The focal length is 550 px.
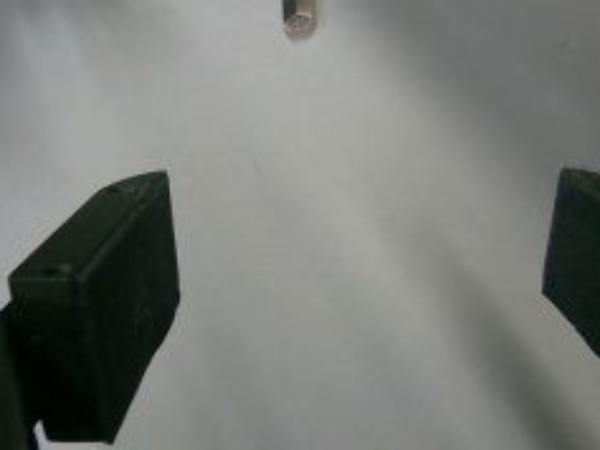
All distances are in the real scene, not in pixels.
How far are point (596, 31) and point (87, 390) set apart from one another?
172mm

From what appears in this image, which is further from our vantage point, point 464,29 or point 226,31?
point 226,31

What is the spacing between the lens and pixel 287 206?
0.585ft

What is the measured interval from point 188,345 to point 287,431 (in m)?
0.042

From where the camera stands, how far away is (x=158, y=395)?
0.554ft

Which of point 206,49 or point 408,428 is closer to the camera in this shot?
point 408,428

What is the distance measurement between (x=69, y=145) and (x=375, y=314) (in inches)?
5.65

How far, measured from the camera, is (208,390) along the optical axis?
16.4 cm

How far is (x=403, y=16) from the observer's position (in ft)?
0.626

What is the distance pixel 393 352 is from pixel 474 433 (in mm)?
29

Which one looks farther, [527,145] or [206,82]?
[206,82]

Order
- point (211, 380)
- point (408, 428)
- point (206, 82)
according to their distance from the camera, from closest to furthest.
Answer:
point (408, 428) < point (211, 380) < point (206, 82)

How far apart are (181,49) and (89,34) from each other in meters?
0.052

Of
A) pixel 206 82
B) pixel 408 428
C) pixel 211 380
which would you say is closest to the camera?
pixel 408 428

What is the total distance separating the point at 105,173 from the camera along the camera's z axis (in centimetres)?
21.0

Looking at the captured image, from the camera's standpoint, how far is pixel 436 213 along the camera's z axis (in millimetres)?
160

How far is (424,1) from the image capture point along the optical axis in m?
0.190

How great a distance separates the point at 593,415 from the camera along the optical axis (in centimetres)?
12.8

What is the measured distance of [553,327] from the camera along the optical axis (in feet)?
0.453

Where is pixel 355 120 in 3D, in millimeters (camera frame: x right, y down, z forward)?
(19, -35, 182)

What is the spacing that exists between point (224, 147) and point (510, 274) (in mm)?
105

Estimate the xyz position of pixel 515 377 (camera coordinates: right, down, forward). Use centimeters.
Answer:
(5.5, 3.9, 13.7)

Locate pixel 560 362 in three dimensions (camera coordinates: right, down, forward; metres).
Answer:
(0.065, 0.035, 0.135)
